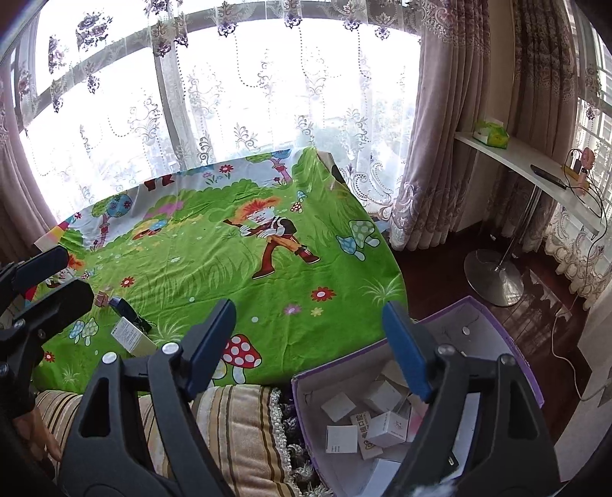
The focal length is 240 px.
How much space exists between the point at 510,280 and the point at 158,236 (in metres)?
1.610

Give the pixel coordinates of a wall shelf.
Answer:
(528, 168)

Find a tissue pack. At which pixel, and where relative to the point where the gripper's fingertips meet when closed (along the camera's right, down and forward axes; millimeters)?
(490, 133), offset (666, -419, 485)

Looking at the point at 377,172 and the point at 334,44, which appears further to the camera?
the point at 377,172

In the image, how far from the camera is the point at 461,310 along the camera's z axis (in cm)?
32.2

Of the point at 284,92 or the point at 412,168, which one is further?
the point at 412,168

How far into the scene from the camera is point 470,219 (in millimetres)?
1213

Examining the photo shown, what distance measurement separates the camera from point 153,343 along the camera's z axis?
269 millimetres

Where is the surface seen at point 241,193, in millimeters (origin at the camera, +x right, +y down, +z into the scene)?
(-184, -119, 607)

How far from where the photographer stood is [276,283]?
0.373 metres

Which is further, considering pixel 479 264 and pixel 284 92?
pixel 479 264

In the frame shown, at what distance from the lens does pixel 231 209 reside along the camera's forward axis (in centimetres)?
56.0

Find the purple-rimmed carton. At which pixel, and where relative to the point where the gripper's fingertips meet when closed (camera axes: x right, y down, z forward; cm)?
(492, 328), offset (28.5, 10.7, 13.6)

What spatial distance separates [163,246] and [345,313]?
0.421m

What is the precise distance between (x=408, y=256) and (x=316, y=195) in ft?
2.916

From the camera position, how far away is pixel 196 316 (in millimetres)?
325

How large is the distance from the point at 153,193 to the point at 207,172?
0.192m

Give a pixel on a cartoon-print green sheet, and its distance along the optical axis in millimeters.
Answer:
(229, 275), 392 millimeters

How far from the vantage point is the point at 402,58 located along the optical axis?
678mm

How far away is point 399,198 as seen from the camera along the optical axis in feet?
3.416

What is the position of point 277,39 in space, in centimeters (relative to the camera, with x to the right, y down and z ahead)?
(-9.9, -61.6, 53.2)
